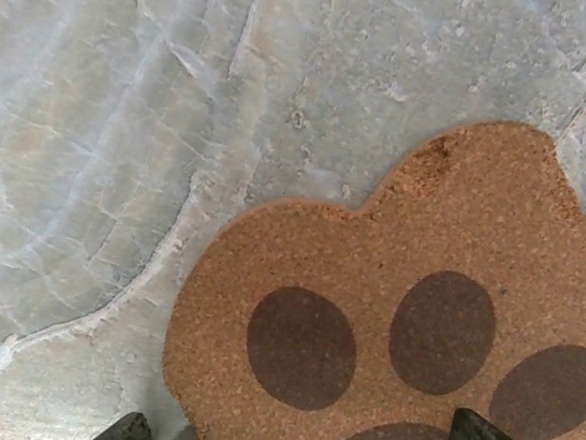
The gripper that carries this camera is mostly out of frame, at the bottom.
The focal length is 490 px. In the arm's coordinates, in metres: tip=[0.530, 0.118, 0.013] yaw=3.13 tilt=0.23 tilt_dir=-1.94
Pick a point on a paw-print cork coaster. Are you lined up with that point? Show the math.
Paw-print cork coaster: at (332, 334)
Where the gripper would land: (300, 437)
Error right in the picture: about 0.007 m
Error up in the picture: about 0.022 m
Picture right, in the arm's axes = (cos(yaw), sin(yaw)) = (cos(3.13), sin(3.13)) = (-1.000, 0.012)
Picture up, in the arm's axes = (-sin(yaw), cos(yaw)) = (-0.012, -1.000)
Move = error right * picture right + error up * picture up = 0.007 * (-1.000, 0.012) + 0.022 * (-0.012, -1.000) = (-0.007, -0.022) m
Goal = tip + move = (0.530, 0.118) + (-0.007, -0.022) = (0.523, 0.096) m
Length of the move = sqrt((-0.007)^2 + (-0.022)^2) = 0.023 m
Lined up (within 0.02 m)? 0.023 >= 0.02, so no
